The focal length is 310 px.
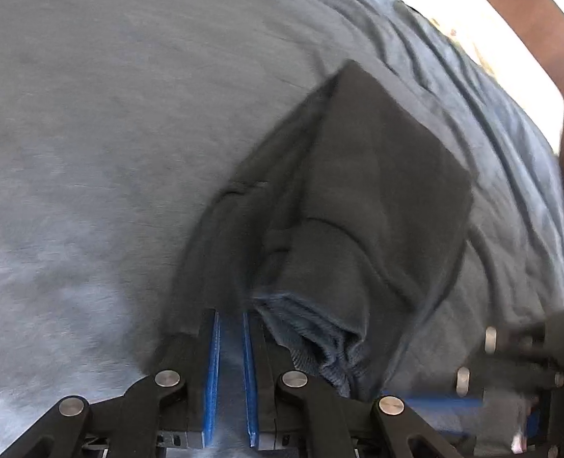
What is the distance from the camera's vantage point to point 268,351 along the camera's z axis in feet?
0.306

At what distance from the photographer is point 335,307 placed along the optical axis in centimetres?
13.0

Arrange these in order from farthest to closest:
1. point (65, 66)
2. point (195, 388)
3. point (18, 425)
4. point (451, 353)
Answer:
point (451, 353) > point (65, 66) > point (18, 425) > point (195, 388)

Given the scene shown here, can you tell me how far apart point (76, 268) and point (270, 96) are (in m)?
0.211

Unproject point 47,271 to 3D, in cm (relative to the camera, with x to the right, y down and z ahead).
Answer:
(-12.7, 2.3, 13.5)

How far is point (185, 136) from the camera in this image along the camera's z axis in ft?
0.680

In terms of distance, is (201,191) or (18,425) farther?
(201,191)

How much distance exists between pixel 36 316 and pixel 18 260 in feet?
0.113

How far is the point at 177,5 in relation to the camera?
265 millimetres

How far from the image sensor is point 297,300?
0.421 ft

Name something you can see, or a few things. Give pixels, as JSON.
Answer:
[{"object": "pants", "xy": [376, 189]}, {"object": "wooden headboard", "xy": [539, 26]}]

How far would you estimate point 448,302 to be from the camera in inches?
10.60

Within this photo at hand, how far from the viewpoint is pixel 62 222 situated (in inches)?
5.83

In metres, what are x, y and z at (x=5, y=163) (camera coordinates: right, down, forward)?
(-0.173, -0.045, 0.139)

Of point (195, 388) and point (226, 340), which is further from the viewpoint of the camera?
point (226, 340)

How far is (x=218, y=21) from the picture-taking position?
0.280 metres

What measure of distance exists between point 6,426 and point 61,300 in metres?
0.085

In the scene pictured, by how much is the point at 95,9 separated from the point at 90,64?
0.098 m
